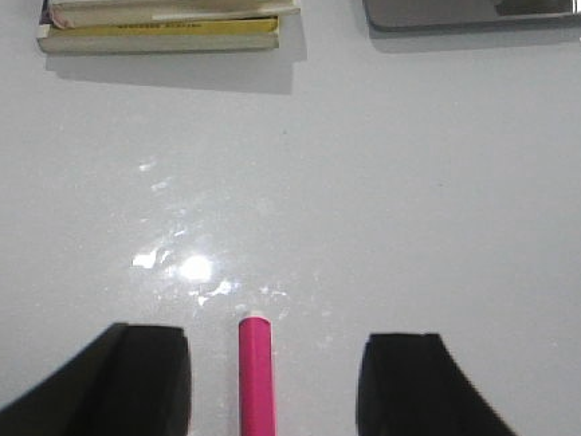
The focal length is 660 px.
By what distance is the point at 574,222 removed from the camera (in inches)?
14.40

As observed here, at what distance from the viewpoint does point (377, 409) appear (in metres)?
0.098

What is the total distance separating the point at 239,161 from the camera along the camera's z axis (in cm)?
38.5

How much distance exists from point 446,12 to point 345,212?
0.560 ft

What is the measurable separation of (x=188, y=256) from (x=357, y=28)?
20.3 centimetres

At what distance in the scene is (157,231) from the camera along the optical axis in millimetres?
358

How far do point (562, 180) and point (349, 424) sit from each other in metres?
0.190

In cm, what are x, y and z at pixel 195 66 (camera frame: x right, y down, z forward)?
(-6.2, -9.8, 42.6)

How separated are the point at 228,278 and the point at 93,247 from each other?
7.6cm

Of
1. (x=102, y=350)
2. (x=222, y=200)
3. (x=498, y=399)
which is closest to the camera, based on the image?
(x=102, y=350)

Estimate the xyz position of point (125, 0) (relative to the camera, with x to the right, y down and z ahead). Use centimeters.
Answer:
(-10.2, -13.4, 40.6)

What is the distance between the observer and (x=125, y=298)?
1.103 ft

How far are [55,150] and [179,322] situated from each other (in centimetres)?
13.6

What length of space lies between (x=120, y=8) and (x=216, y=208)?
0.147 m

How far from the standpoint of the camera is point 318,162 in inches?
15.17

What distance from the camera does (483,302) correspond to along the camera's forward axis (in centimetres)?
33.8

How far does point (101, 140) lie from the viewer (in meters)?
0.391

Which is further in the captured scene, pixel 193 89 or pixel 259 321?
pixel 193 89

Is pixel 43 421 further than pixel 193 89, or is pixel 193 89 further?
pixel 193 89

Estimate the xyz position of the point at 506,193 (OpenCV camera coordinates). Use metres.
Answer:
(0.122, -0.014, 0.375)

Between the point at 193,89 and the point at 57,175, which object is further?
the point at 193,89

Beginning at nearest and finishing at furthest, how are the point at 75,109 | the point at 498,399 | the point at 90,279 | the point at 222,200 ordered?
1. the point at 498,399
2. the point at 90,279
3. the point at 222,200
4. the point at 75,109

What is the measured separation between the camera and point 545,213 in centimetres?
36.8
